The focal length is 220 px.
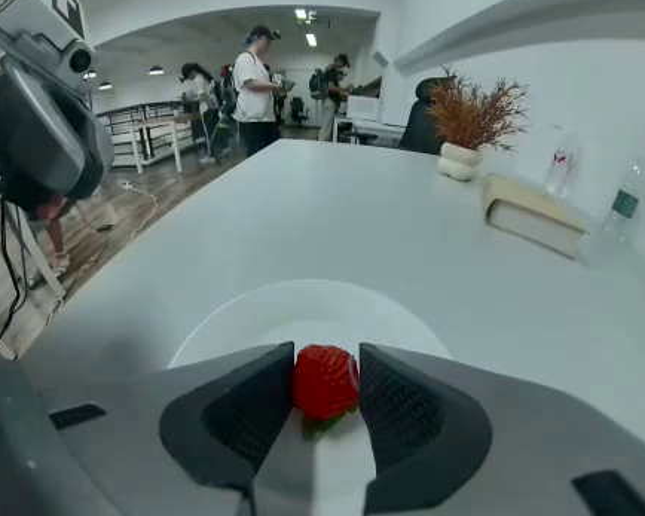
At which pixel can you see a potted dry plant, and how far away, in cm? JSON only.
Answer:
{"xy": [471, 130], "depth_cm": 40.9}

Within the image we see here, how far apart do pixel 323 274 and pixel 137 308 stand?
0.480ft

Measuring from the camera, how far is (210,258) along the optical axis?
192 mm

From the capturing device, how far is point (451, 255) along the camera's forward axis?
21.7cm

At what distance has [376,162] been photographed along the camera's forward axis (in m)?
0.53

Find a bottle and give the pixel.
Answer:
[621,205]

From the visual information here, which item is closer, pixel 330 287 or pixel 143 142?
pixel 330 287

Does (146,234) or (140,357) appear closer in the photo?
(140,357)

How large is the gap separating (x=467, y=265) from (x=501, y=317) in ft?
0.22

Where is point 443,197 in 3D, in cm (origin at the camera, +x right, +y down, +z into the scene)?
(21.9, -10.8, 36.6)

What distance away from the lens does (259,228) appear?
23.9cm

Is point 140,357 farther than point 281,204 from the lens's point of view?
No

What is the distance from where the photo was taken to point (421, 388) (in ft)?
0.23

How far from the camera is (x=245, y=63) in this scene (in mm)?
1375

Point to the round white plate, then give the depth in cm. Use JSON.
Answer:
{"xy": [284, 308], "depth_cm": 14.6}

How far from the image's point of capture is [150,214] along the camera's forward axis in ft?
5.68

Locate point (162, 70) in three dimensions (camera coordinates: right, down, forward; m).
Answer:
(-3.326, -3.729, 3.126)

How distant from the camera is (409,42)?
1.44 metres

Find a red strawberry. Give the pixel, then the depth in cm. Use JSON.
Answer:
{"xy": [326, 379], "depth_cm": 10.3}

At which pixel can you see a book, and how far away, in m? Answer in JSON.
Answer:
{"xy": [534, 223], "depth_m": 0.244}

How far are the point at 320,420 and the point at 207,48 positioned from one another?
5.85m

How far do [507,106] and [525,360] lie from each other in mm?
532
